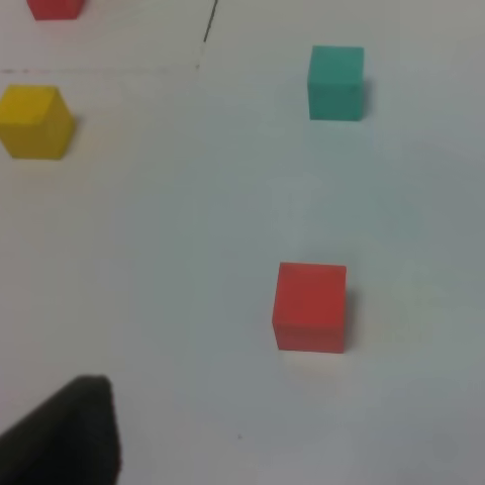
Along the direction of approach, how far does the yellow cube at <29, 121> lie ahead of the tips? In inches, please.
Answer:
13.9 inches
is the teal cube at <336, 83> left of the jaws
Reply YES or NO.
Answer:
NO
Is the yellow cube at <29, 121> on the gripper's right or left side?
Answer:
left
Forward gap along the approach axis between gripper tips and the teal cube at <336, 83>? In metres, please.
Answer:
0.369 metres
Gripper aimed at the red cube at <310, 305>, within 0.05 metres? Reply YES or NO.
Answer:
NO
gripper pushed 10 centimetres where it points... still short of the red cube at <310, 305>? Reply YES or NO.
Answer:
YES
